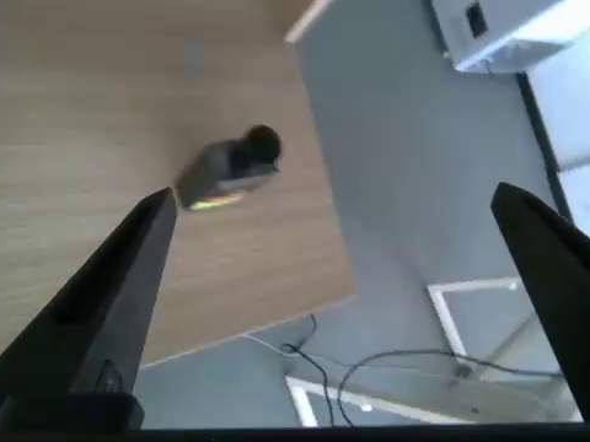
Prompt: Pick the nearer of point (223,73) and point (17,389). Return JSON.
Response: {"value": "point (17,389)"}

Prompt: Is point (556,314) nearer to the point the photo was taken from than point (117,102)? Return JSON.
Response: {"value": true}

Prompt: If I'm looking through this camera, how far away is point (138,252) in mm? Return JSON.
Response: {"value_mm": 92}

